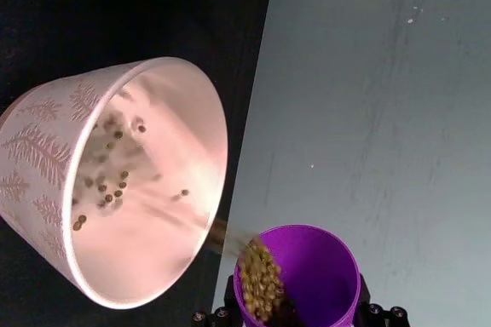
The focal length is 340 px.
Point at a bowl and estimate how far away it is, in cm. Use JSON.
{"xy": [51, 171], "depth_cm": 12.4}
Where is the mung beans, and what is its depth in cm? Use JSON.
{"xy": [258, 280], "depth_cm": 15.3}
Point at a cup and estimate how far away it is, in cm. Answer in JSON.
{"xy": [314, 282], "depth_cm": 16.6}
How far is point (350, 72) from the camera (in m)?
0.691
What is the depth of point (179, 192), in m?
0.242
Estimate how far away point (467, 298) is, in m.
0.632
